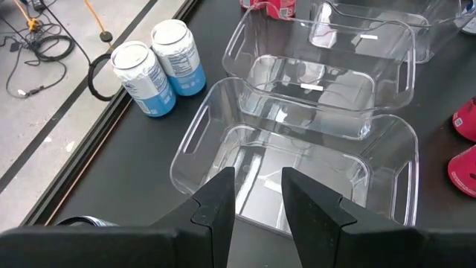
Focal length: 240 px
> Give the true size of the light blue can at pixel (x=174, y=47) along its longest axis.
126 millimeters.
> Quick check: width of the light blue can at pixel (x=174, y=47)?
59 millimeters.
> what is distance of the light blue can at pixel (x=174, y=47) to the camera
354 millimeters.
